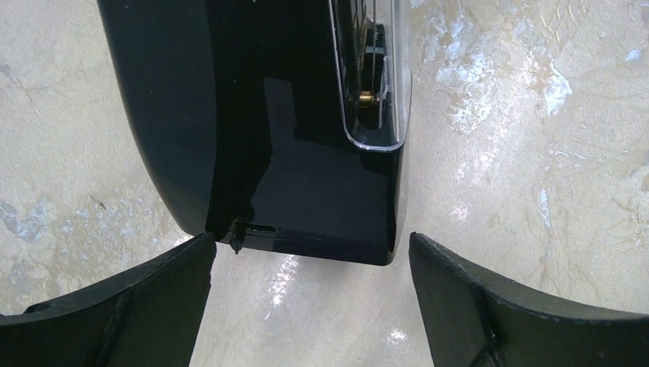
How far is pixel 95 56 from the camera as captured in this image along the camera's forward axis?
8.09 inches

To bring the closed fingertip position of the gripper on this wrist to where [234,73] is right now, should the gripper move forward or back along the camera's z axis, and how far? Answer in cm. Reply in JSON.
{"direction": "back", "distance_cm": 4.3}

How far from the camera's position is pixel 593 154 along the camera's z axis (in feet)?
0.645

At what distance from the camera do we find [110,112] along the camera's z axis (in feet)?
0.681

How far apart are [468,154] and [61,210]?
263mm

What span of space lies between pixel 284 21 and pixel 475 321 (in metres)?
0.097

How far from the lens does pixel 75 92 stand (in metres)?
0.207

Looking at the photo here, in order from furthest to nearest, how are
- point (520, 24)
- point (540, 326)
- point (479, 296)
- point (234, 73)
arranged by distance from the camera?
point (520, 24)
point (234, 73)
point (479, 296)
point (540, 326)

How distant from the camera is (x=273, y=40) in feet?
0.321

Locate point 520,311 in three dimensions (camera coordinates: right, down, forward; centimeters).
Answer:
(3.8, 2.5, 6.6)

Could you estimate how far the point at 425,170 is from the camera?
202mm

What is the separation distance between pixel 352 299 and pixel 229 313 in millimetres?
80

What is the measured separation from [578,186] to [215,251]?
0.693ft

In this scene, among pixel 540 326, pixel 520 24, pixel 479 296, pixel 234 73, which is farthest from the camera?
pixel 520 24

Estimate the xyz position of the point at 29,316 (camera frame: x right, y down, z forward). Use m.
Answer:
(-0.057, 0.025, 0.062)

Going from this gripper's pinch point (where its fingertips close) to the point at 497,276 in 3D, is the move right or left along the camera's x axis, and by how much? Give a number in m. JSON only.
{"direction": "right", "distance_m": 0.056}

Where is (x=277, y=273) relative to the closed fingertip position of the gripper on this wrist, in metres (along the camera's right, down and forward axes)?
(-0.025, 0.031, 0.062)

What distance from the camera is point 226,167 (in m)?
0.127

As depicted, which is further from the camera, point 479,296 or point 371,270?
point 371,270

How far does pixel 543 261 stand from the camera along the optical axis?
202 millimetres

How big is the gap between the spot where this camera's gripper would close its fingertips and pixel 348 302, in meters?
0.081

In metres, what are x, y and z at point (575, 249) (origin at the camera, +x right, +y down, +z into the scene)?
(0.152, 0.039, 0.201)

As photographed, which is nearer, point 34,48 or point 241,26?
point 241,26

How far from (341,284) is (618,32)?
8.78 inches

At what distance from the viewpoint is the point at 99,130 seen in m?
0.208

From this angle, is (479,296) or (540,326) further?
(479,296)

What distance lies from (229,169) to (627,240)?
236 mm
